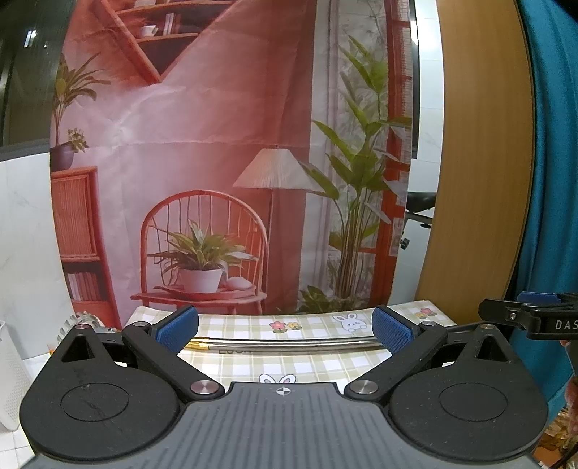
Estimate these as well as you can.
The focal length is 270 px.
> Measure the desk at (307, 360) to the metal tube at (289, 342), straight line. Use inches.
2.4 inches or so.
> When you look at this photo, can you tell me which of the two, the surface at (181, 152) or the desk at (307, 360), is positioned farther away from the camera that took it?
The surface at (181, 152), it's more distant.
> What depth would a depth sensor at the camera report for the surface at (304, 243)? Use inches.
I'd estimate 34.9 inches.
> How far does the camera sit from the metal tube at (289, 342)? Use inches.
Looks like 22.9 inches.
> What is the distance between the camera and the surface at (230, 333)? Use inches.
Around 25.2 inches.
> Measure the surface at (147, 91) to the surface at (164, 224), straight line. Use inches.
Estimated: 16.4 inches.
